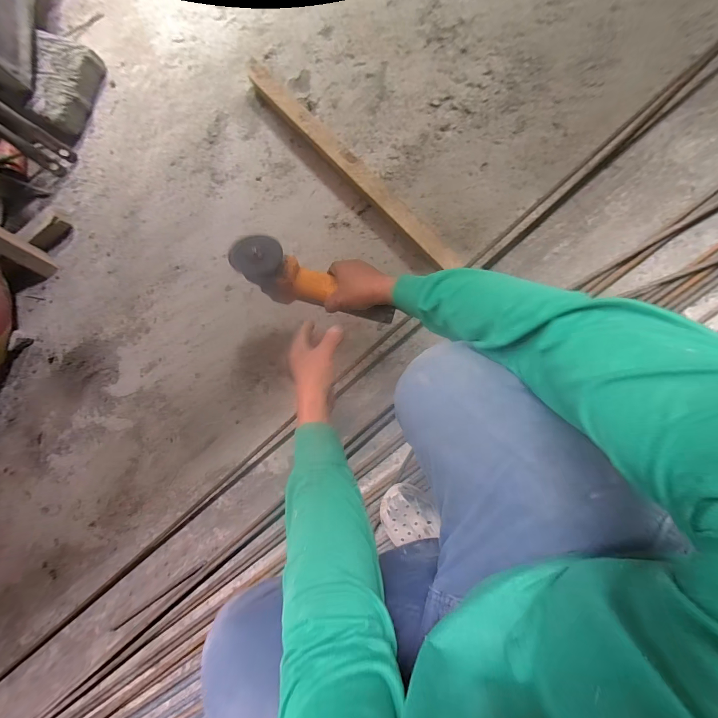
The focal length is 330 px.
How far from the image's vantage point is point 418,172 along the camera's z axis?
0.686 metres

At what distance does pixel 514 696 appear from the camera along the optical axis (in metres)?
0.222

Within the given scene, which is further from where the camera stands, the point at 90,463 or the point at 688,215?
the point at 90,463

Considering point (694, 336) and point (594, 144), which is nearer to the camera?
point (694, 336)

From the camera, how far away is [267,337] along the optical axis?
28.04 inches

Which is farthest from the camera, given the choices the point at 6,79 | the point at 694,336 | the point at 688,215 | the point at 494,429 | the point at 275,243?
the point at 6,79

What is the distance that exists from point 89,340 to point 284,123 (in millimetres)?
685

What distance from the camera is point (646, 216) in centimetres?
61.8

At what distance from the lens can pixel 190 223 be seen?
755 millimetres

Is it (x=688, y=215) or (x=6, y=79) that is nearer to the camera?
(x=688, y=215)

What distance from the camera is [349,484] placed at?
0.362 m

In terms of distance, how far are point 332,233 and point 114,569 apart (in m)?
0.921

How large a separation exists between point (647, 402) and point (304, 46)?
37.35 inches

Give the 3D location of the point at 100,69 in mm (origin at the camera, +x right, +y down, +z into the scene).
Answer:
(-620, -694, 781)

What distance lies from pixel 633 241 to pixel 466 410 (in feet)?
1.888

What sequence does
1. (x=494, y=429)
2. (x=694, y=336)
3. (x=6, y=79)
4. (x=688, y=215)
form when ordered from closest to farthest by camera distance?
(x=694, y=336)
(x=494, y=429)
(x=688, y=215)
(x=6, y=79)

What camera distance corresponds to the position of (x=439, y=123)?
2.226 ft

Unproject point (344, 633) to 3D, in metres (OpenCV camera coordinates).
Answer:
(-0.012, 0.233, 0.277)

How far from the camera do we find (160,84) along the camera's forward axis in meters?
0.777

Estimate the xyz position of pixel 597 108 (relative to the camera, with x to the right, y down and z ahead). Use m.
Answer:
(0.463, -0.487, 0.634)

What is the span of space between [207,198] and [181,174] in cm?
8.6

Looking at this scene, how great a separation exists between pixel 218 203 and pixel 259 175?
4.48 inches

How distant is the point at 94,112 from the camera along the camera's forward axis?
31.31 inches
